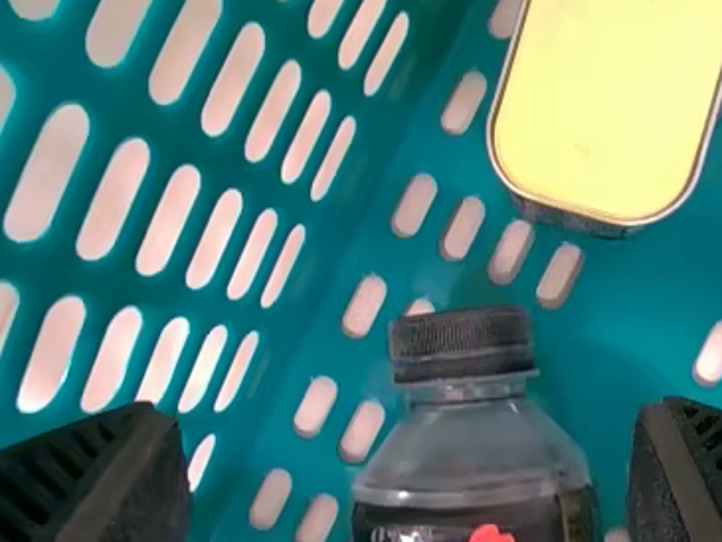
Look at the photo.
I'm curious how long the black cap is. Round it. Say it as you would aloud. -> four centimetres
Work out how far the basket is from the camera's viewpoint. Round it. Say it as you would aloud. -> fifteen centimetres
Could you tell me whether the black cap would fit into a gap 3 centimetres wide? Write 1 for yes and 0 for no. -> 1
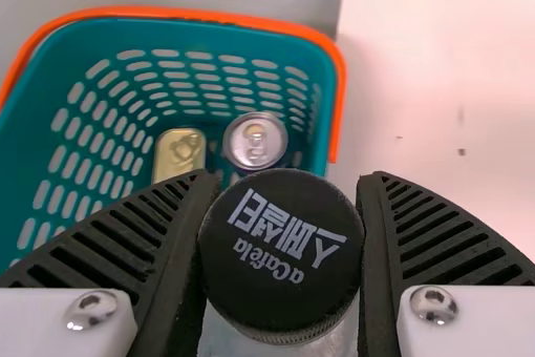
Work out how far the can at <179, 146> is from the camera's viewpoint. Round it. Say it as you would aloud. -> forty-seven centimetres
